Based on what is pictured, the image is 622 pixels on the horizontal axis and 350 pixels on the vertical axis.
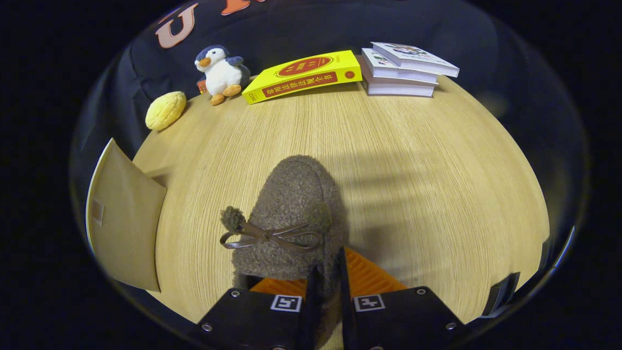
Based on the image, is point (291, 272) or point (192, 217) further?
point (192, 217)

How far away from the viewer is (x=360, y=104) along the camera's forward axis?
0.978 feet

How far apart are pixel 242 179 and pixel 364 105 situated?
255mm

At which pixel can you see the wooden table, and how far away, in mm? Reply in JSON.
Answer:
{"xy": [408, 182], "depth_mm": 191}

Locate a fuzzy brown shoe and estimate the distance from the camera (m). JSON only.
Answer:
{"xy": [292, 215], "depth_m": 0.136}

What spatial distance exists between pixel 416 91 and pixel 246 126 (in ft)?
1.181

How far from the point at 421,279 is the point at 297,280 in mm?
125

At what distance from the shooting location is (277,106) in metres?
0.341

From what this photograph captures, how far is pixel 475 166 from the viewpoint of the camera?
180 millimetres

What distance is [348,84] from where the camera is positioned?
1.153 ft

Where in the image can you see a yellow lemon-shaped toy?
(165,110)

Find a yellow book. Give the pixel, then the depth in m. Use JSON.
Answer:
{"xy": [303, 76], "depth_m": 0.303}

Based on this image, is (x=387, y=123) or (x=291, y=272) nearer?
(x=291, y=272)

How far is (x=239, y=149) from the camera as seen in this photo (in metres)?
0.286

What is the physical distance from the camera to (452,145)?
21.1cm

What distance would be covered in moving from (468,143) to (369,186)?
8.21 inches

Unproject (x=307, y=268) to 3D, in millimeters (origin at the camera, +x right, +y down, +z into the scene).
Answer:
(-4, 72, 106)

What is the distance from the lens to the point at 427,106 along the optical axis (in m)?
0.272

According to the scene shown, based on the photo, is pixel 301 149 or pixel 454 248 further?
pixel 301 149

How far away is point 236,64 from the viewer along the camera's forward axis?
1.200 feet

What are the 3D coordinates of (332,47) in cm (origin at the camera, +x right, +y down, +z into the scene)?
(5.7, -50.3, 45.2)

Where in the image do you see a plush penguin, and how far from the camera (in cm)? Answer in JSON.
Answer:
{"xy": [220, 74], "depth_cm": 36.9}
